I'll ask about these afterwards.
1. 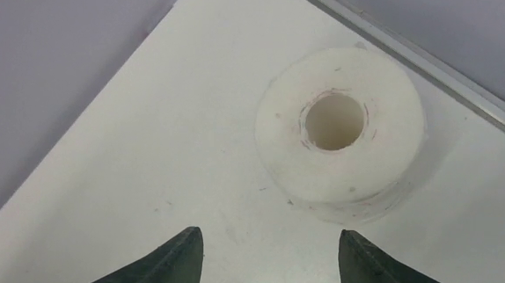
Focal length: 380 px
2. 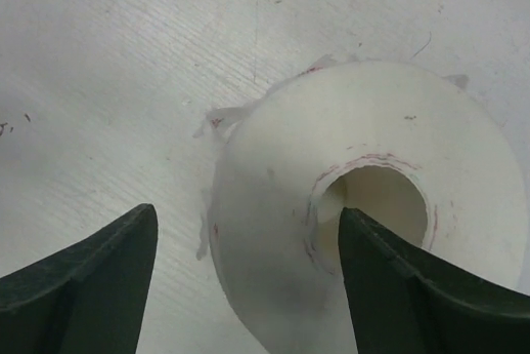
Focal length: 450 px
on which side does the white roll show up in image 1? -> right
